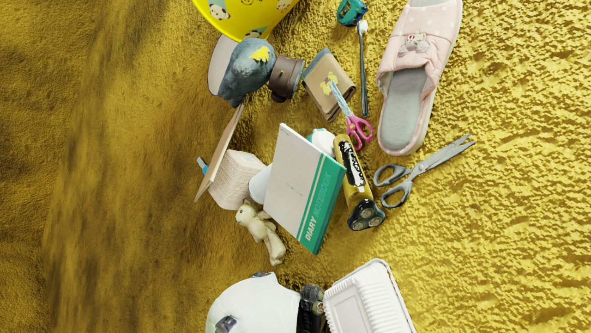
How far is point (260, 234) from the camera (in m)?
0.851
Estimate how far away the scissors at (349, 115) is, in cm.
73.6
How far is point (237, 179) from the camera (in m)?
0.908
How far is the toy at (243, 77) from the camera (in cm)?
88.4
